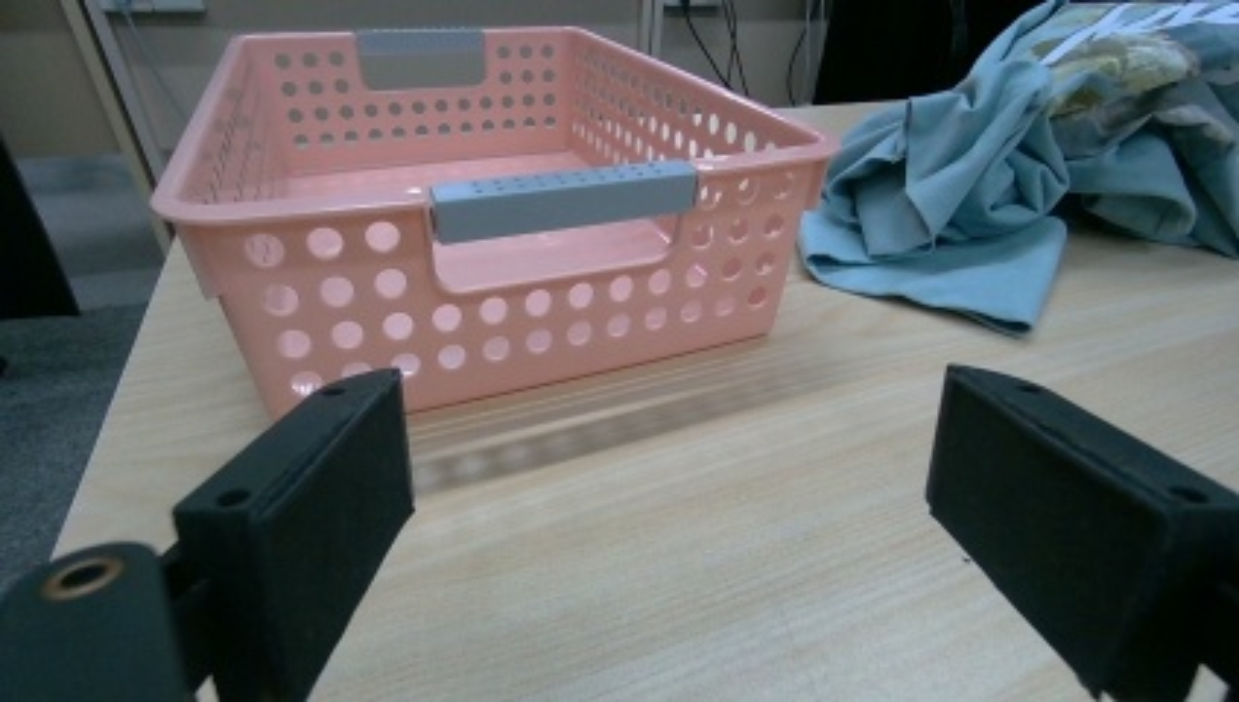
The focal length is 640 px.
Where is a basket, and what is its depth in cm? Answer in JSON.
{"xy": [483, 220], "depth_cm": 17.4}
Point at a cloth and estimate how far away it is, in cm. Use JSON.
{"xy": [1009, 176], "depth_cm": 31.8}
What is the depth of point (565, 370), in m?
0.233
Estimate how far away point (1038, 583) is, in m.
0.077
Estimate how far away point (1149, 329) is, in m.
0.286
